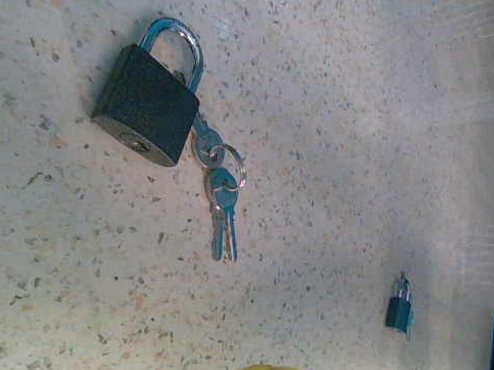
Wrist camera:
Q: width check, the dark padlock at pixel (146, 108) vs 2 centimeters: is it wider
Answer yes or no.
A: yes
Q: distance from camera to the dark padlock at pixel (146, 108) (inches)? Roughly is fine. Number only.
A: 5
